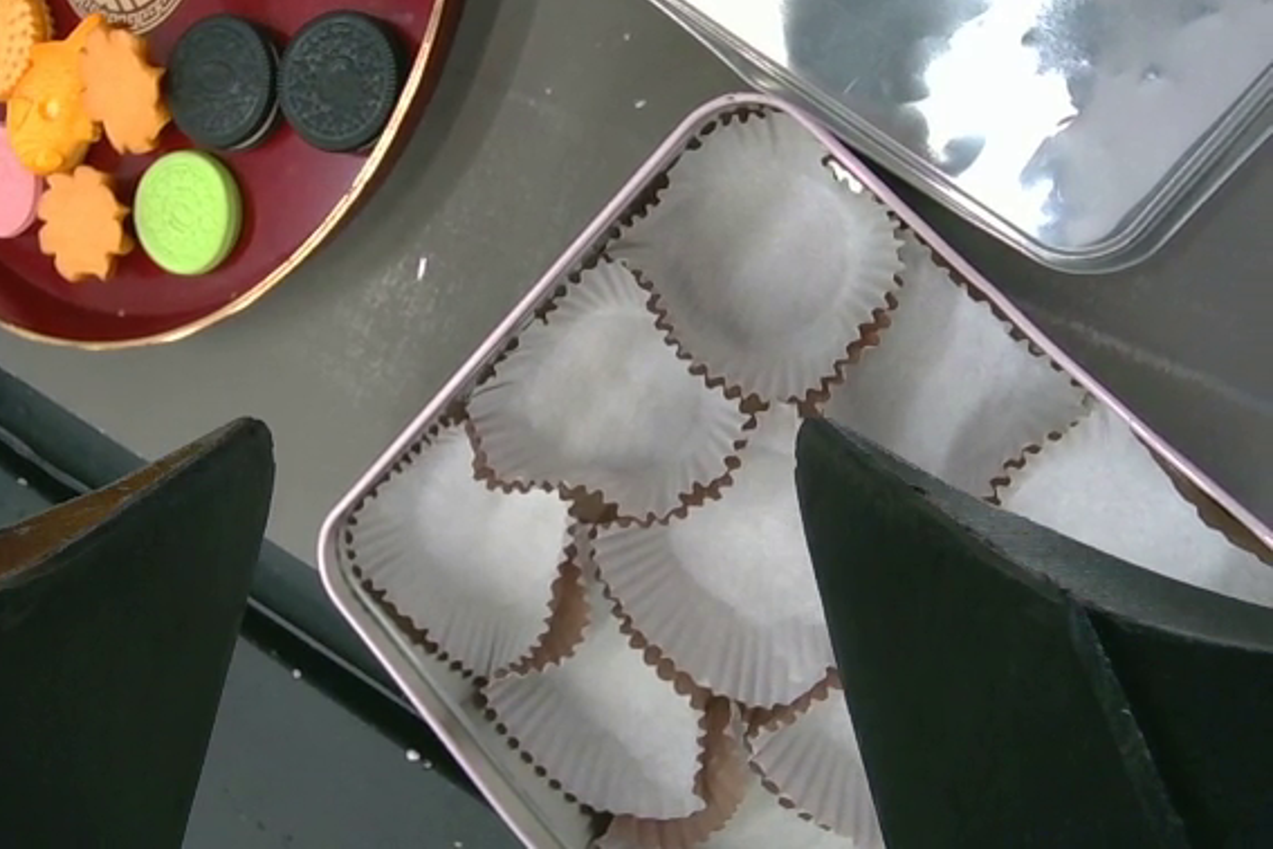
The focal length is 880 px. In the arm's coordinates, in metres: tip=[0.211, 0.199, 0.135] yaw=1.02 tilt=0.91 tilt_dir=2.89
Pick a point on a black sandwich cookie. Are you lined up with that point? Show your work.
Black sandwich cookie: at (342, 68)
Where the gripper would land if lowered straight down: (674, 382)
Gap right in the image ~ -0.107 m
Gap up in the image ~ 0.098 m
Image right, in the arm's axes = (cos(yaw), sin(yaw)) = (cos(1.02), sin(1.02)) = (0.523, 0.852)
Image up, in the arm's axes = (-sin(yaw), cos(yaw)) = (-0.852, 0.523)
Move = gap right * image right + gap up * image up = -0.107 * (0.523, 0.852) + 0.098 * (-0.852, 0.523) = (-0.139, -0.040) m
New position = tip + move = (0.211, 0.199) + (-0.139, -0.040) = (0.072, 0.159) m
Length of the move = sqrt((-0.139)**2 + (-0.040)**2) = 0.145 m
Lined up (within 0.02 m)? 0.145 >= 0.02, so no
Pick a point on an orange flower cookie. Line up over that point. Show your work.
Orange flower cookie: at (84, 214)
Where the gripper would land if lowered straight down: (674, 382)
Gap right in the image ~ -0.219 m
Gap up in the image ~ 0.054 m
Image right, in the arm's axes = (cos(yaw), sin(yaw)) = (cos(1.02), sin(1.02)) = (0.523, 0.852)
Image up, in the arm's axes = (-sin(yaw), cos(yaw)) = (-0.852, 0.523)
Move = gap right * image right + gap up * image up = -0.219 * (0.523, 0.852) + 0.054 * (-0.852, 0.523) = (-0.161, -0.158) m
New position = tip + move = (0.211, 0.199) + (-0.161, -0.158) = (0.050, 0.041) m
Length of the move = sqrt((-0.161)**2 + (-0.158)**2) = 0.226 m
Lined up to begin with (within 0.02 m)? 0.226 >= 0.02, so no
